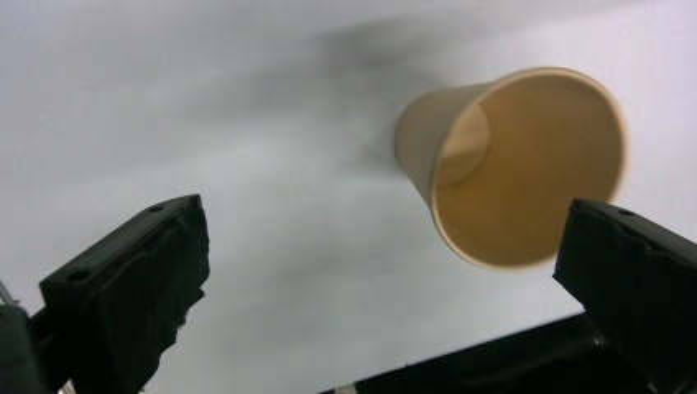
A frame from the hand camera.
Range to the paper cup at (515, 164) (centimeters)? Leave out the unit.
17.6
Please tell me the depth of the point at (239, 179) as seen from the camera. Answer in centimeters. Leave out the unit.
18.7
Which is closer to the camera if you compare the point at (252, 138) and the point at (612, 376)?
point at (252, 138)
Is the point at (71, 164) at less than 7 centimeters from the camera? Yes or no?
no
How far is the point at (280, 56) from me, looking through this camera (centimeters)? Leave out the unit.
17.0
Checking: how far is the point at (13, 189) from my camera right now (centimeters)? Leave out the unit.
17.2
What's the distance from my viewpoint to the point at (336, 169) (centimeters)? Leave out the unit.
19.3
